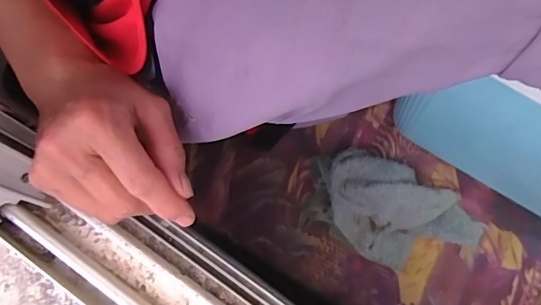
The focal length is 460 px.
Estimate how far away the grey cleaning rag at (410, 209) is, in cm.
61.0
